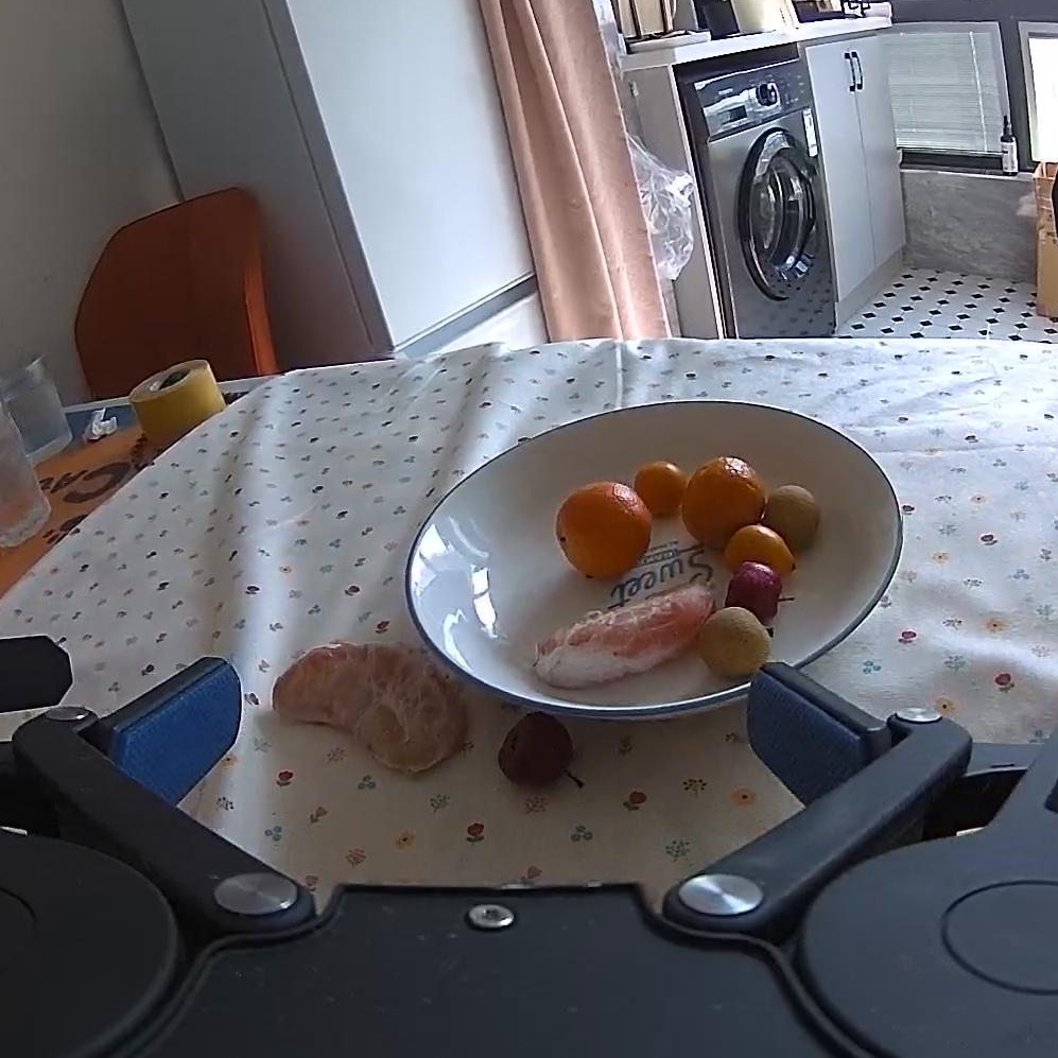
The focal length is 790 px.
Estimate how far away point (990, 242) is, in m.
2.246
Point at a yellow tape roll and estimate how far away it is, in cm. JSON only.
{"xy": [176, 404], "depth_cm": 64.1}
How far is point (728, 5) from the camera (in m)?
1.694
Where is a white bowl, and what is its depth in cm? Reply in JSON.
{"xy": [457, 561], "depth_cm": 35.3}
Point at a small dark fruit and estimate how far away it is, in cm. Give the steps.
Pixel: (534, 747)
Edge pixels: (505, 736), (568, 768)
Span in the image = sqrt((568 - 505)**2 + (768 - 736)**2) = 71 px
Actual span ~ 2.5 cm
Distance = focal length * actual span / span in the image = 790 * 2.5 / 71 = 27.8 cm
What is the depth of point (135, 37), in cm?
122.6
